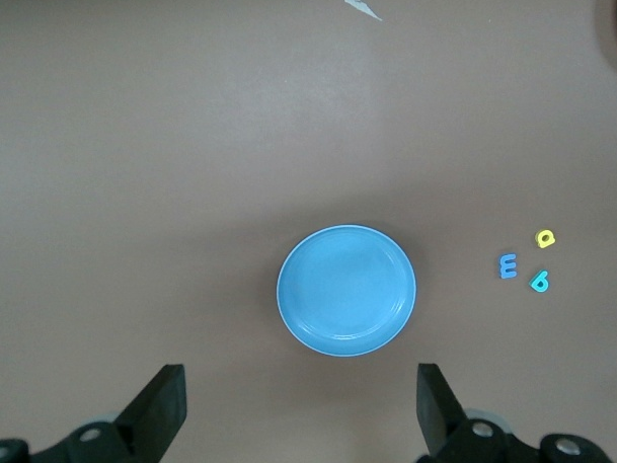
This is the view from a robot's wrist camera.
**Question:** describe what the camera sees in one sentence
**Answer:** A blue plate sits on a plain grey-brown surface with three small colorful letter-shaped pieces to its right, and two black gripper fingers show at the bottom.

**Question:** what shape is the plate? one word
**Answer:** Round

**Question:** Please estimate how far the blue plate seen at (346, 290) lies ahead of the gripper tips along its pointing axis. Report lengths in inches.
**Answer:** 16.0 inches from the fingertips.

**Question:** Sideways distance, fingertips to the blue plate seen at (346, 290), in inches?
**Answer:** Just about 1.5 inches right.

